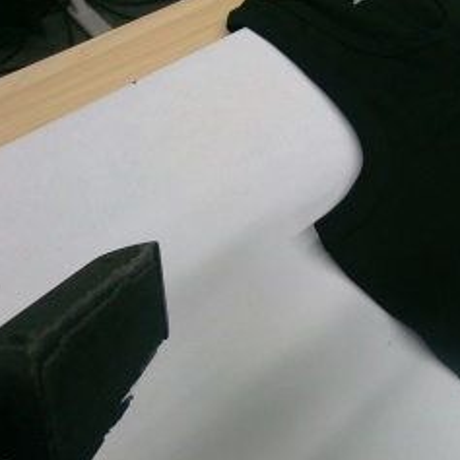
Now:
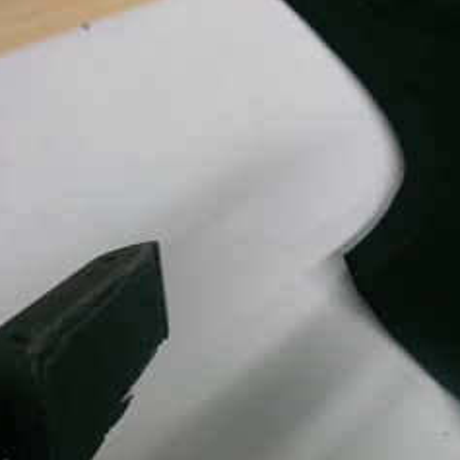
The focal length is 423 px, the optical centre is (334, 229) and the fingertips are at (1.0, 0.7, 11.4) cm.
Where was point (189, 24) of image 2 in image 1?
[207, 73]
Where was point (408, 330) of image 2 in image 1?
[375, 283]
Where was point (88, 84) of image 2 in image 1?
[137, 122]
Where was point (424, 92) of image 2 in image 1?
[381, 105]
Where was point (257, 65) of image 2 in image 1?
[256, 98]
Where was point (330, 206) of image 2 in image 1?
[309, 194]
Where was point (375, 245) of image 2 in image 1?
[338, 217]
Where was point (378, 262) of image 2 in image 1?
[340, 228]
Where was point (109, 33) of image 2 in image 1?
[151, 85]
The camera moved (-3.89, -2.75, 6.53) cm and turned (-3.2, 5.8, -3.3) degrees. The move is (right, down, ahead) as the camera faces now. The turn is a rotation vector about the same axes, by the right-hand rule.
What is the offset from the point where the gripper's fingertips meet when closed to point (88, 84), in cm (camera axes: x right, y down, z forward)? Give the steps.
Same point in image 1: (137, 122)
Lens distortion: small
Corrected for the turn = (137, 122) rotated by (3.2, -5.8, 3.3) degrees = (86, 76)
Disparity in y = 76 - 84 = -8 px, too small to triangulate
Estimated depth ≈ 20.1 cm
Right of the camera ≈ -11.8 cm
Down from the camera ≈ -7.0 cm
Offset = (right, down, depth) - fingertips = (-11.8, -7.0, 20.1) - (1.0, 0.7, 11.4) = (-12.8, -7.7, 8.7) cm
Between the fingers? no
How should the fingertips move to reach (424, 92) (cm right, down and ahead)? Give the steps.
Same point in image 1: (381, 105)
Lens distortion: small
Corrected for the turn = (381, 105) rotated by (3.2, -5.8, 3.3) degrees = (346, 82)
Disparity in x = 346 - 424 = -78 px
Pixels from centre = 346 - 334 = 12 px
Depth = (focal length * move right - pixels from centre * move ahead) / disparity = (423 * (-3.89) - 12 * 6.53) / (-78) = (-1645.47 - 78.36) / (-78) = -1723.83 / (-78) = 22.1 cm
Right of the camera = (x - centre x) * depth / focal length = (424 - 334) * 22.1 / 423 = 4.7 cm
Down from the camera = (y - centre y) * depth / focal length = (92 - 229) * 22.1 / 423 = -7.2 cm
Offset = (right, down, depth) - fingertips = (4.7, -7.2, 22.1) - (1.0, 0.7, 11.4) = (3.7, -7.9, 10.7) cm
Between the fingers? no
